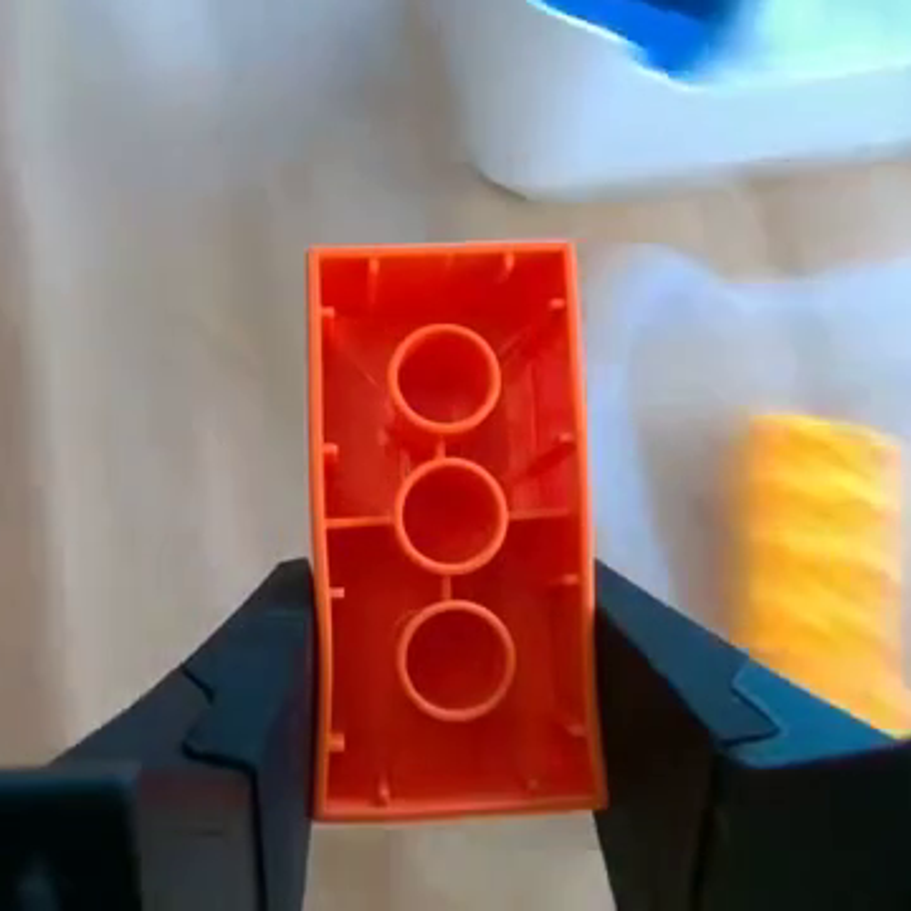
If this photo were printed on thin paper and held up to a light, would the yellow block near [826, 570] look to the left or right of the red block near [444, 507] when seen from the front?
right
In this photo, which way should my eyes move to go from the yellow block near [826, 570] to the red block near [444, 507], right or left?
left
